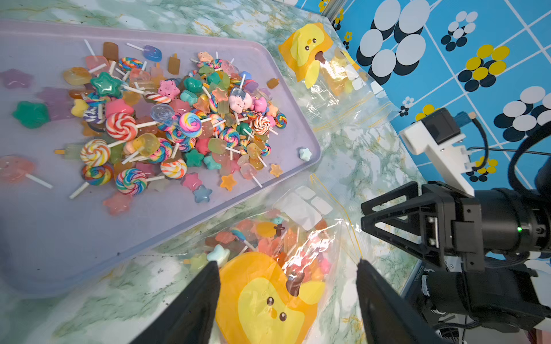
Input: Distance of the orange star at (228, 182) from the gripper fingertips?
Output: 0.188 m.
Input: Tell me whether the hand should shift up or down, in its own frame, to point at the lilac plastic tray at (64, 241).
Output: Down.
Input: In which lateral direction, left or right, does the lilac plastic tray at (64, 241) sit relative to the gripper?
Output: Left.
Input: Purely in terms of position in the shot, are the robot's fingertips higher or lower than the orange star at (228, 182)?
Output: Lower.
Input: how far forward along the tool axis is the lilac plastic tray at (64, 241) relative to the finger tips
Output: 0.061 m.
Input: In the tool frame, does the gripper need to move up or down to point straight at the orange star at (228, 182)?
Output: Down.
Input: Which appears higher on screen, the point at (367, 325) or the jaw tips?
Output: The jaw tips.
